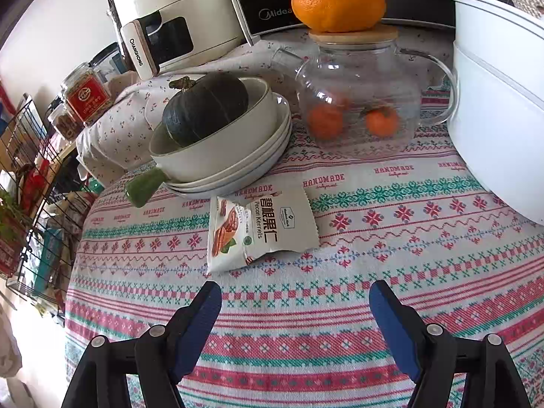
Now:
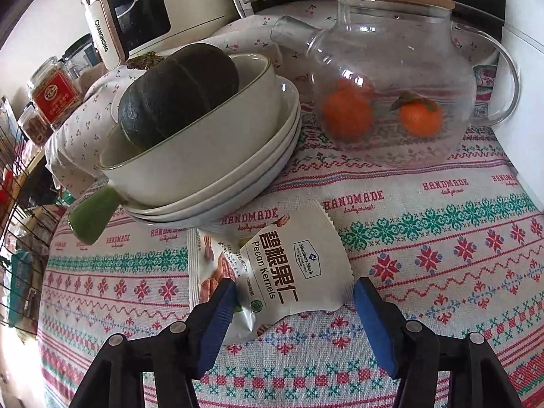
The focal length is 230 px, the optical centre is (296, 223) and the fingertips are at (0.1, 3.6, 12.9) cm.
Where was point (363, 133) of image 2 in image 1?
[335, 136]
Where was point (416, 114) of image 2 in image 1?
[376, 120]
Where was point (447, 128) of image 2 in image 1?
[402, 129]
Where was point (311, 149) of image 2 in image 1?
[298, 147]
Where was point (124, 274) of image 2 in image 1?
[159, 234]
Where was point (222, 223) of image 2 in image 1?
[235, 194]
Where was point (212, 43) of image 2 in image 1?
[229, 68]
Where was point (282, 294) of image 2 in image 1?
[267, 235]
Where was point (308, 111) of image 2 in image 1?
[299, 119]
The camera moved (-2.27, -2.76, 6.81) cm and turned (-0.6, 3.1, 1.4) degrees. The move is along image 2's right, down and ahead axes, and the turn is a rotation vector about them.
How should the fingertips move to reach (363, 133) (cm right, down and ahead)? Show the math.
In image 1: (335, 136)
Lens distortion: small
With the camera's turn undone = (335, 136) rotated by (0.6, -3.1, -1.4) degrees = (320, 133)
Disparity in x = 320 - 363 = -43 px
Pixels from centre = 320 - 296 = 24 px
Depth = (focal length · move right - pixels from centre · move ahead) / disparity = (230 · (-2.27) - 24 · 6.81) / (-43) = (-522.1 - 163.44) / (-43) = -685.54 / (-43) = 15.9 cm
Right of the camera ≈ 5.1 cm
Down from the camera ≈ -6.8 cm
Offset = (right, down, depth) - fingertips = (5.1, -6.8, 15.9) - (0.1, 3.6, 12.9) = (5.0, -10.4, 3.0) cm
Would the fingertips close on that exact spot? no
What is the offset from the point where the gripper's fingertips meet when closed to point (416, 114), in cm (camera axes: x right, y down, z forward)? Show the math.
In image 1: (376, 120)
Lens distortion: too large to triangulate
Depth by eye ≈ 14.0 cm
Right of the camera ≈ 8.9 cm
Down from the camera ≈ -8.1 cm
Offset = (right, down, depth) - fingertips = (8.9, -8.1, 14.0) - (0.1, 3.6, 12.9) = (8.8, -11.7, 1.1) cm
Would the fingertips close on that exact spot? no
